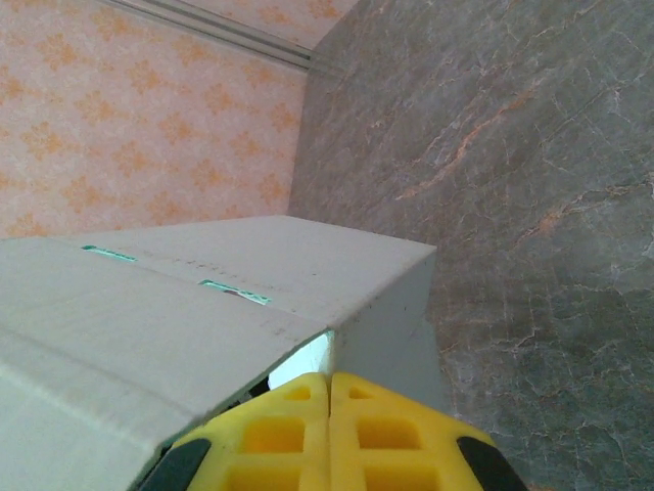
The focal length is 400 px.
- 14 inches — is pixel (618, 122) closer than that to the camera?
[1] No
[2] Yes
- 2
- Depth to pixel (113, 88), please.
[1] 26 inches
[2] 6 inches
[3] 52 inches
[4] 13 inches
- 1
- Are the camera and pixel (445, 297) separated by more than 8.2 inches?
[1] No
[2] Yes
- 2
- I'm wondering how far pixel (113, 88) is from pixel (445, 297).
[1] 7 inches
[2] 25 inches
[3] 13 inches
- 2
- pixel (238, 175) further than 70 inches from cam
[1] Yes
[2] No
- 2
